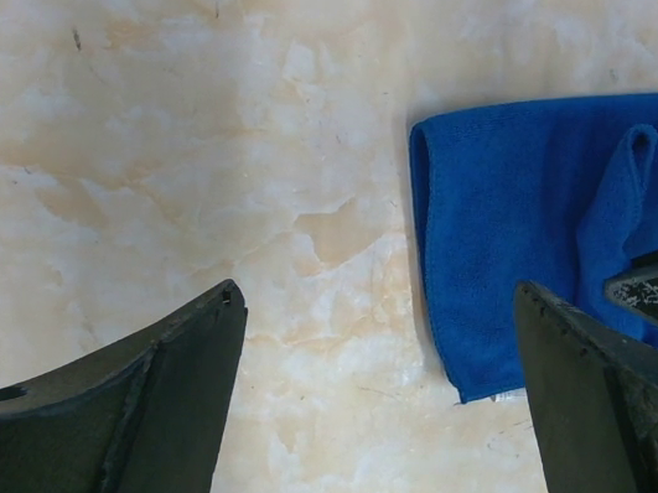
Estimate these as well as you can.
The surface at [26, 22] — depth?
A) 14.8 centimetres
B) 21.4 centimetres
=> B
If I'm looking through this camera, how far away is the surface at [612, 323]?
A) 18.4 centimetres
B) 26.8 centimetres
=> B
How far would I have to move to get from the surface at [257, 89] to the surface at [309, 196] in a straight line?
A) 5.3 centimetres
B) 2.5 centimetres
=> A
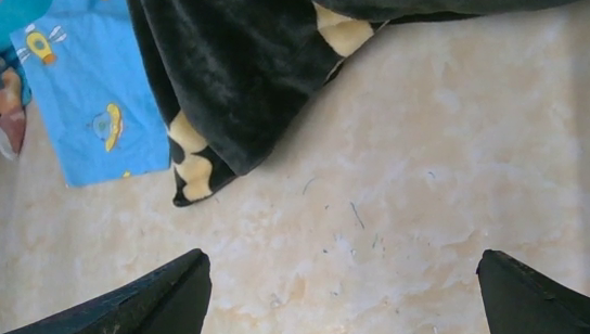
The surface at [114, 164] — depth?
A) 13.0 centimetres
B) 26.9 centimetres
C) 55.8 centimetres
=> C
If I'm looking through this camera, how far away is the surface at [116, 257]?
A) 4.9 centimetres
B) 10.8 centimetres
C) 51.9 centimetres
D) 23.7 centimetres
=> C
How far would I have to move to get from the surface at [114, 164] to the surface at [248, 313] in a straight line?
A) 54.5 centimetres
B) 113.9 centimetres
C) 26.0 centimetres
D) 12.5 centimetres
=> C
